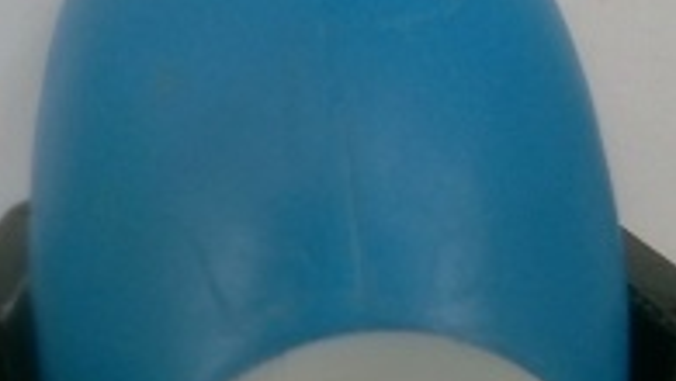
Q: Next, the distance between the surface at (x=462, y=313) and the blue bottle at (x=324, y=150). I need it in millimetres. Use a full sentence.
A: The 3D distance between the surface at (x=462, y=313) and the blue bottle at (x=324, y=150) comes to 20 mm.
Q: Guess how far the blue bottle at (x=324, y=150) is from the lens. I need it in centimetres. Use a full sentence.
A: The z-distance from the camera to the blue bottle at (x=324, y=150) is 7.2 cm.
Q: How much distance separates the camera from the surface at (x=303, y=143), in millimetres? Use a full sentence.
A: In camera coordinates, the surface at (x=303, y=143) has a depth of 72 mm.
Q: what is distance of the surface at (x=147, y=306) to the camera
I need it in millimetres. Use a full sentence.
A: From the viewpoint of this photo, the surface at (x=147, y=306) is 69 mm away.
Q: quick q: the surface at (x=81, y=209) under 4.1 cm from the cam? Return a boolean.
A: false
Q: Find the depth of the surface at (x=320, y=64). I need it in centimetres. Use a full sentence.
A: The depth of the surface at (x=320, y=64) is 7.5 cm.
